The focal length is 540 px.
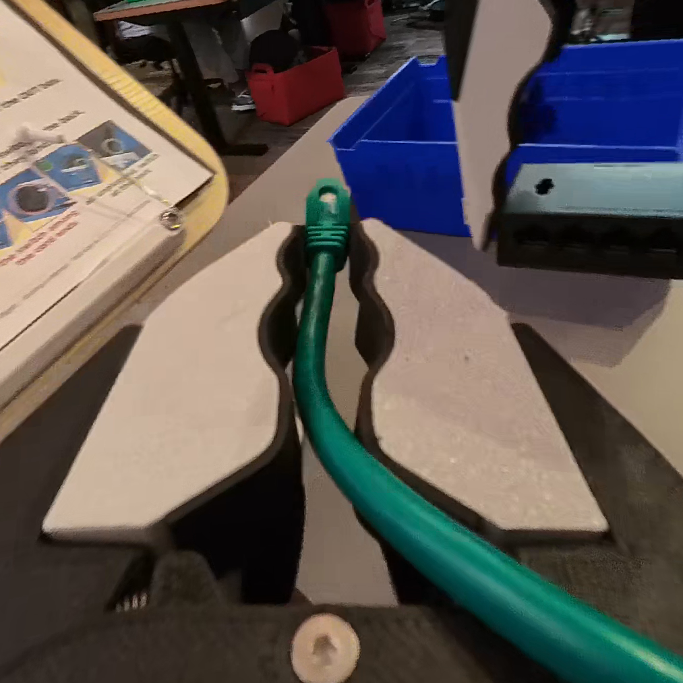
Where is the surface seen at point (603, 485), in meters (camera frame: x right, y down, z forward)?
(0.032, 0.017, 0.071)

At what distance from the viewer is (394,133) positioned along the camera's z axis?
58.5 cm

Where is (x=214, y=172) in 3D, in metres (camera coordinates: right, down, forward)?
(-0.078, -0.105, 0.318)

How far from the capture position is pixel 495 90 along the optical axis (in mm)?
178

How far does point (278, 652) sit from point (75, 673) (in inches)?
0.70

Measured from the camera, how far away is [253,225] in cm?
60.3

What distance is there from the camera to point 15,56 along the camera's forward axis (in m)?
0.283

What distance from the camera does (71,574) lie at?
0.202 ft

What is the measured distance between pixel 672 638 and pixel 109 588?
2.25 inches

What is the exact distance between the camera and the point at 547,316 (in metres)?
0.415

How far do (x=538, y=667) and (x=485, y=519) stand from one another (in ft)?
0.054

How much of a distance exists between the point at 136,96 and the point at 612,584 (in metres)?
0.346

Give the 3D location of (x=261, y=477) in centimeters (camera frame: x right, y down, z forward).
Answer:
(-1.0, 1.6, 7.1)

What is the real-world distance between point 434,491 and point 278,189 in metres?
0.623

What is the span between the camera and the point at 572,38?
8.250 ft

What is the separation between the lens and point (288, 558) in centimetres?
32.7

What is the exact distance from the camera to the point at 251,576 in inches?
12.59

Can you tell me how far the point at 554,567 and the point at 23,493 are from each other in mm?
63
